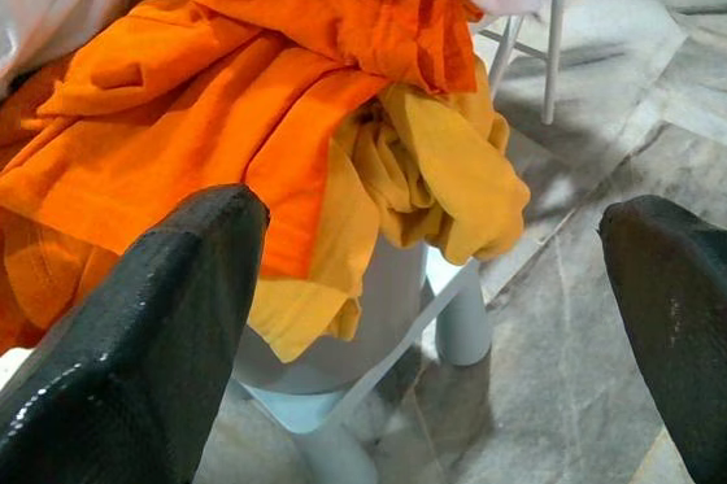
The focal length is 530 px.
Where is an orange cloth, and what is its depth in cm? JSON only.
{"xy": [229, 77], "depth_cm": 24.6}
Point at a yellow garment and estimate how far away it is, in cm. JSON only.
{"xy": [419, 168], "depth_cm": 25.9}
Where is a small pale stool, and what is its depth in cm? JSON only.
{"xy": [413, 287], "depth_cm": 50.1}
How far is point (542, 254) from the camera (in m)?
0.948
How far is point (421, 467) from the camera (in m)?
0.736
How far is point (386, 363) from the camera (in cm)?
54.8
